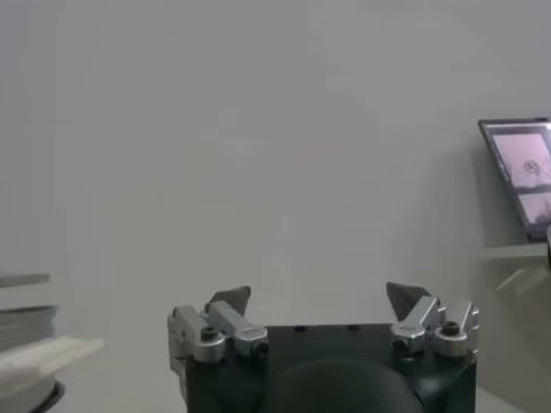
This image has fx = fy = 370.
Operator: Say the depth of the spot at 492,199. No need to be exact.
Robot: 66 centimeters
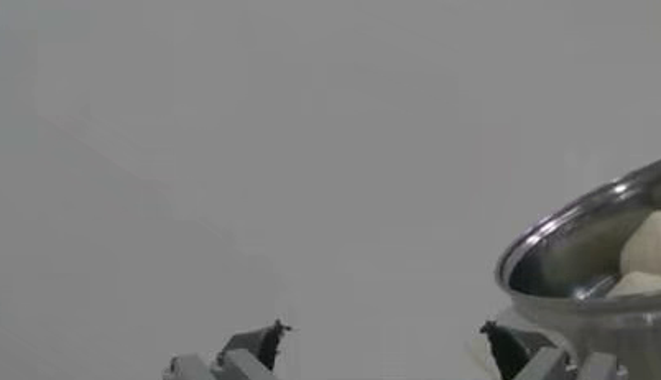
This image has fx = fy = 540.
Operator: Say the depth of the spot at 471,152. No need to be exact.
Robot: 59 centimeters
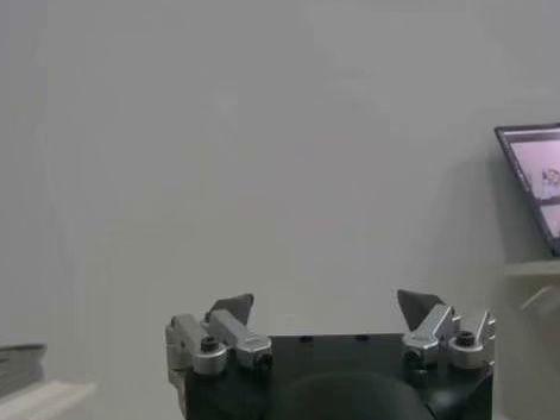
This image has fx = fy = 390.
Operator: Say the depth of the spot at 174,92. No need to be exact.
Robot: 63 centimeters
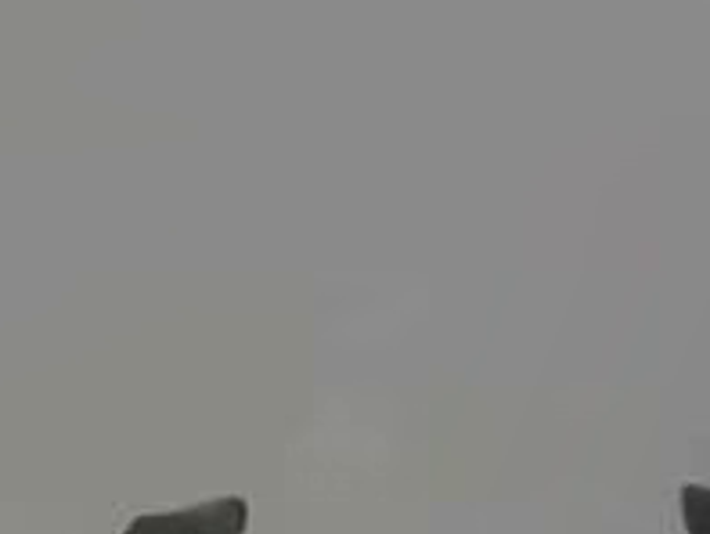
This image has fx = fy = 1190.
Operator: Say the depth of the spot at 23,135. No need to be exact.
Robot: 59 centimeters
